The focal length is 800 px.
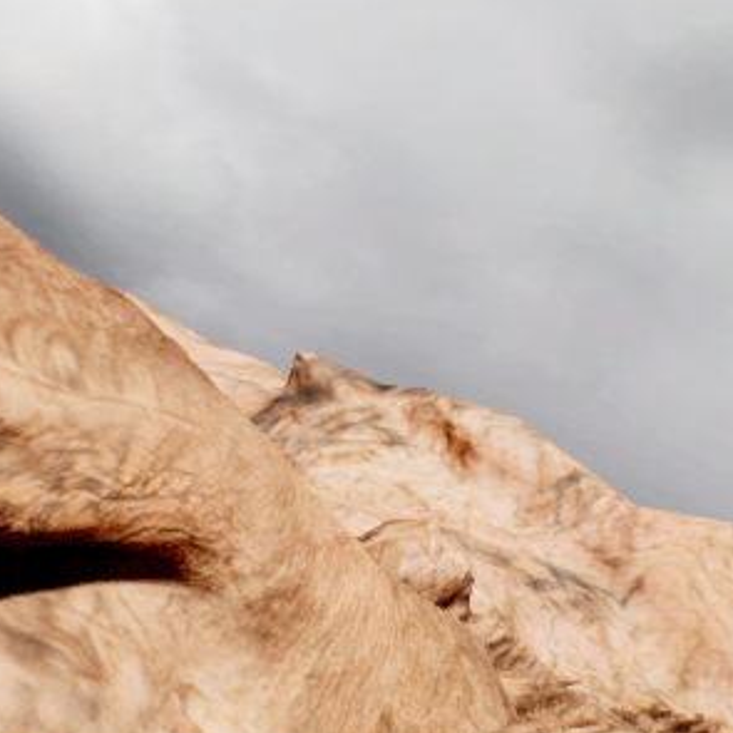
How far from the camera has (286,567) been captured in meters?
9.20

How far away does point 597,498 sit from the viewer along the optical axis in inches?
1209

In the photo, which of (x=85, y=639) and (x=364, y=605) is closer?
(x=85, y=639)

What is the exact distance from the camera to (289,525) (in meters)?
9.44

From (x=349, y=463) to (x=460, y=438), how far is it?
510 cm

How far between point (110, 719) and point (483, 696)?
576 centimetres

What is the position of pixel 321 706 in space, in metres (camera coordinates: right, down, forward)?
(-0.51, 4.05, 9.05)

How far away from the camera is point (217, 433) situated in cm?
892

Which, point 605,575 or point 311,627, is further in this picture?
point 605,575

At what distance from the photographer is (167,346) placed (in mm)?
9919

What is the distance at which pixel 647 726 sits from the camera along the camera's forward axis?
12.6 meters

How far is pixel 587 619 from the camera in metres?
22.8

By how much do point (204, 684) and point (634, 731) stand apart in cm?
696

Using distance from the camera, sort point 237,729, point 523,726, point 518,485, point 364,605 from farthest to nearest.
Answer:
point 518,485 > point 523,726 > point 364,605 > point 237,729

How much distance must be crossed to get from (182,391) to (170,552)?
1.76 metres

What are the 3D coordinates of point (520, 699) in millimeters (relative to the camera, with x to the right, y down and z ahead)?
(2634, 5722, 12809)

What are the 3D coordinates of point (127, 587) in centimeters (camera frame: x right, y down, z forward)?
(-247, 238, 838)

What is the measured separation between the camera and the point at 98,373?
8.33 m

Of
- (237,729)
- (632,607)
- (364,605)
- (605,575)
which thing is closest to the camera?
(237,729)

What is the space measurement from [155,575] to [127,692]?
5.02ft

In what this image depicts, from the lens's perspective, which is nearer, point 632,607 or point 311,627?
point 311,627

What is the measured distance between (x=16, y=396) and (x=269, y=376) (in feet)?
127

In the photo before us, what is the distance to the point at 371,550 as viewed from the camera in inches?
570
